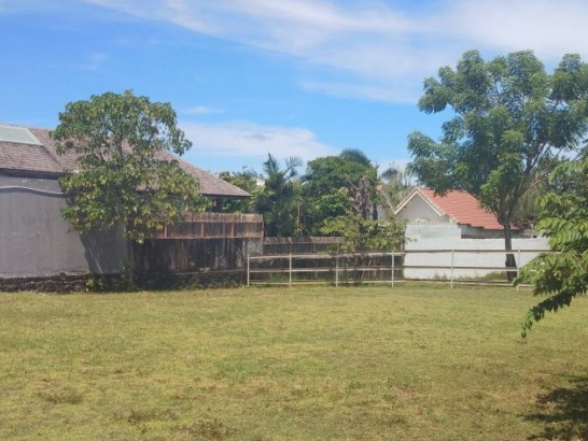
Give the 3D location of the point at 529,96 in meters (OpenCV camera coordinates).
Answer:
(8.37, -4.39, 26.67)

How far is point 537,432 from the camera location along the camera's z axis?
633 cm

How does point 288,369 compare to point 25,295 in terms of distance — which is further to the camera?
point 25,295

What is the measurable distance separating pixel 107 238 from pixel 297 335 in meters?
10.5

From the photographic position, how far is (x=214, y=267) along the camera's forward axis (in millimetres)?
22777

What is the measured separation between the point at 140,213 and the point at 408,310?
789cm

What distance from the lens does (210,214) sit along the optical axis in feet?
74.3

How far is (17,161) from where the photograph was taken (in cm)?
2011

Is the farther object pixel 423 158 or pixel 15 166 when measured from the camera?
pixel 423 158

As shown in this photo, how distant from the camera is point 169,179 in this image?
19867 mm

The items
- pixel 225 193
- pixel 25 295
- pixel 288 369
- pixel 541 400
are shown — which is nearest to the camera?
pixel 541 400

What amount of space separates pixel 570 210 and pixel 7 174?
53.6ft

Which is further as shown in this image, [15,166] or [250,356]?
[15,166]

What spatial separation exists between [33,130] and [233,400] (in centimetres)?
1745

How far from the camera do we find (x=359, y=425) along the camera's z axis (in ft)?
21.1

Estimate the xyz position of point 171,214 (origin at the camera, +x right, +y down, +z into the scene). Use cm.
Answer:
(-327, -14, 1973)

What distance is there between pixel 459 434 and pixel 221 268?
1710 cm

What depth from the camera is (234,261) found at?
2332 cm

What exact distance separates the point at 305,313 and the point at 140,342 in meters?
4.81

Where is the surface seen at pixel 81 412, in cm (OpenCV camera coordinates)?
(-200, 180, 677)

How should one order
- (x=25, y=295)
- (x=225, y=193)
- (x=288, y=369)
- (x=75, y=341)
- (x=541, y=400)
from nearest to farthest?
(x=541, y=400), (x=288, y=369), (x=75, y=341), (x=25, y=295), (x=225, y=193)

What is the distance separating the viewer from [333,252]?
2391cm

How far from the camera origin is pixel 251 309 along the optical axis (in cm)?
1566
